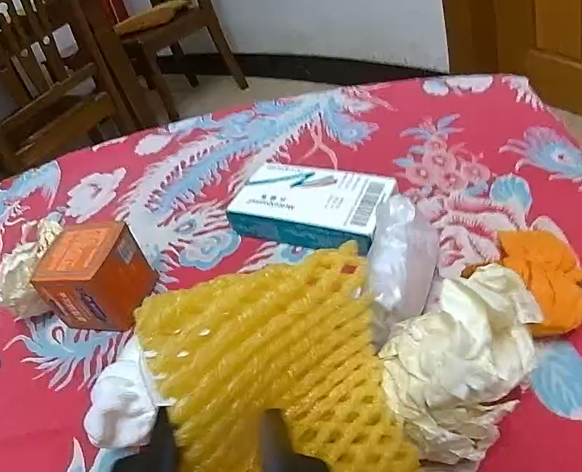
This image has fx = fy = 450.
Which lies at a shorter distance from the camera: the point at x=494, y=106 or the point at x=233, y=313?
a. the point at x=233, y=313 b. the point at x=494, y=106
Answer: a.
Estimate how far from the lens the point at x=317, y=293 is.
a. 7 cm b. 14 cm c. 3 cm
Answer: b.
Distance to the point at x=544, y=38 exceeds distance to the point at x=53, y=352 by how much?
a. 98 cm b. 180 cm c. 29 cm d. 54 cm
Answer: a.
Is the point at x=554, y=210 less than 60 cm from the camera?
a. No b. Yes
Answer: b.
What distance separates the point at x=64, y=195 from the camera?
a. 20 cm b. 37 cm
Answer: b.
